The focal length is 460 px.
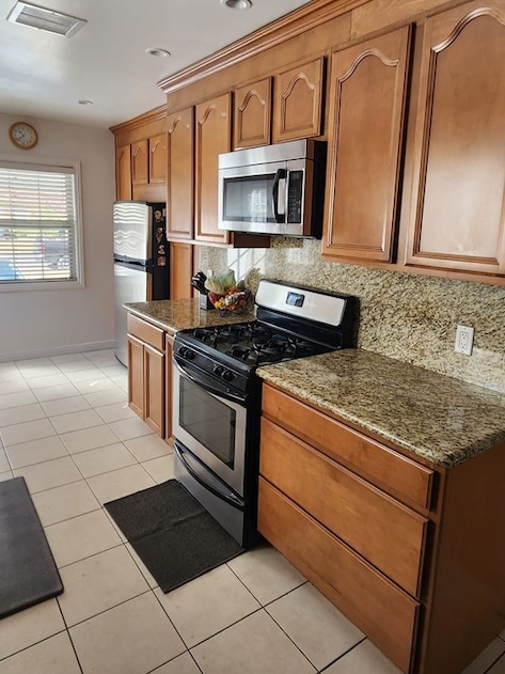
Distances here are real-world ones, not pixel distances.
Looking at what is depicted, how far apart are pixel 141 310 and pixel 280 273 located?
3.33 ft

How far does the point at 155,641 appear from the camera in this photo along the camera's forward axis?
1.83 metres

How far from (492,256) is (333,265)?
3.59ft

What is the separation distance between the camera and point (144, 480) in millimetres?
2858

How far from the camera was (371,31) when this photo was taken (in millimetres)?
1746

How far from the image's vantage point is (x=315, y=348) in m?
2.40

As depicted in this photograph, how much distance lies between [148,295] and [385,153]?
2.85m

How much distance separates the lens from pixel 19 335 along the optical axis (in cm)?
499

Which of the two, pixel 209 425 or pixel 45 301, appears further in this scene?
pixel 45 301

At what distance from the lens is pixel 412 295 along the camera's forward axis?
6.76 feet

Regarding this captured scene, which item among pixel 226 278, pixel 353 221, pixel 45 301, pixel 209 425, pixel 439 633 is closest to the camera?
pixel 439 633

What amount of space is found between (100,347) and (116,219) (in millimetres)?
1654

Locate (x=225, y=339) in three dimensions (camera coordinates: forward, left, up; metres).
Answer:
(2.48, 0.14, 0.00)

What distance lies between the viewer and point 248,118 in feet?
8.13

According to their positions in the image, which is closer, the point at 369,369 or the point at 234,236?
the point at 369,369

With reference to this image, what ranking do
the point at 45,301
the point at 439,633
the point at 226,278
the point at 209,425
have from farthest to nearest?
the point at 45,301, the point at 226,278, the point at 209,425, the point at 439,633

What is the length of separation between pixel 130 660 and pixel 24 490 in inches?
52.8

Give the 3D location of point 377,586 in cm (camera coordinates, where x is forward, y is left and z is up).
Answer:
(162, -43, -85)

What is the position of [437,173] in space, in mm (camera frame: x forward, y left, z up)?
(1558, -654, 579)

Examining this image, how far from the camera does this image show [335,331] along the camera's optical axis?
2346 mm

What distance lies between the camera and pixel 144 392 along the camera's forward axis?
10.8 feet

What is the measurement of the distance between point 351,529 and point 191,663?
744 millimetres

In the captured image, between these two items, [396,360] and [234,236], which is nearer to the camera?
[396,360]
